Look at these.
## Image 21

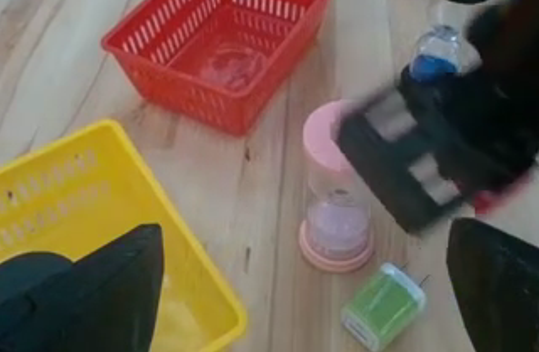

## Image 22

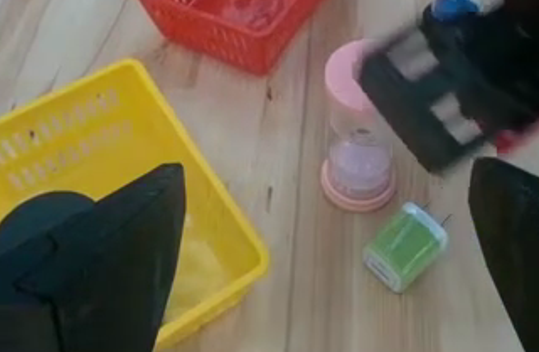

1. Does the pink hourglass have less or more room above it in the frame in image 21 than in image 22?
more
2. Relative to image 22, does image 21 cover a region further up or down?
up
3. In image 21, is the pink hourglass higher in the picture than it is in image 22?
no
